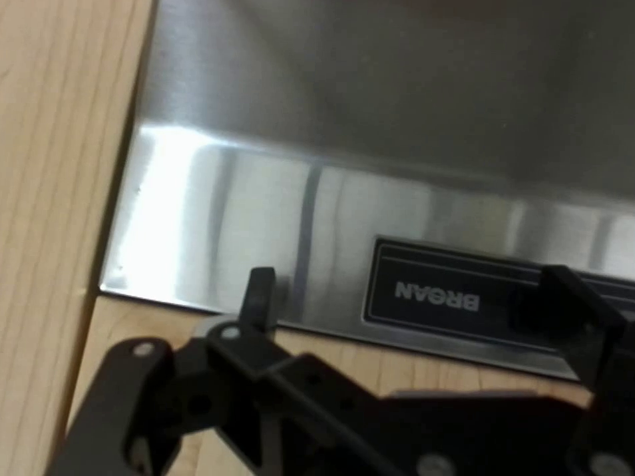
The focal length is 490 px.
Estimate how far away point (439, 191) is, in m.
0.17
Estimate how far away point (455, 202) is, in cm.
17.5
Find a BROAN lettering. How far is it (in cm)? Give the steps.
Pixel: (434, 295)
Edge pixels: (395, 288), (479, 304)
Apparent size = √((479 - 395)² + (304 - 288)²) = 86 px
Physical size ≈ 2.9 cm
Distance = focal length · physical size / apparent size = 490 · 2.9 / 86 = 16.5 cm
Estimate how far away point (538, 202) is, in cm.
17.3
